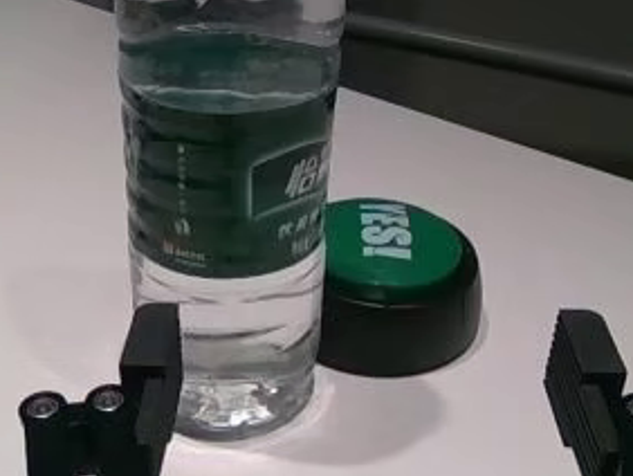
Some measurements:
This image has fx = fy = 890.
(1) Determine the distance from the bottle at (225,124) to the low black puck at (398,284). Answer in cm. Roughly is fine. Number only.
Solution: 10
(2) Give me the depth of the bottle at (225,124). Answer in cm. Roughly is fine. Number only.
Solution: 24
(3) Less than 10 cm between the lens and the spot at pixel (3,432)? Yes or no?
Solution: no
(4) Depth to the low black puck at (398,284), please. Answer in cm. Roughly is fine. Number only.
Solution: 31
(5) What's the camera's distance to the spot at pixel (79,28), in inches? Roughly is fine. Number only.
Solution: 24
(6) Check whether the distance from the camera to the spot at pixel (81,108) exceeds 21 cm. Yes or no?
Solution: yes
